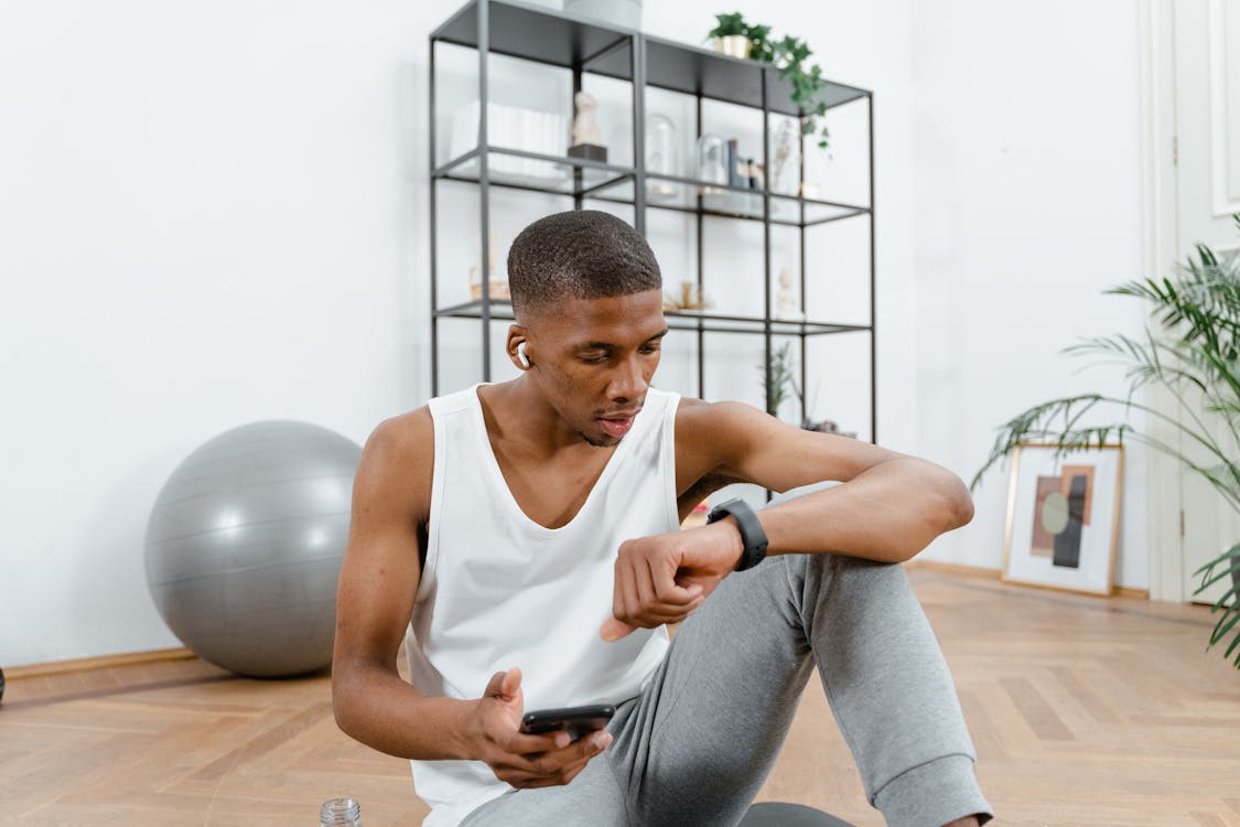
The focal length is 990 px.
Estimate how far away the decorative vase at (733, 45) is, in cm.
384.2
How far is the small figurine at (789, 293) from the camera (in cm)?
416.4
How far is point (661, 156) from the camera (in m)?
3.805
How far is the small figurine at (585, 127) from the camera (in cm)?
352.3
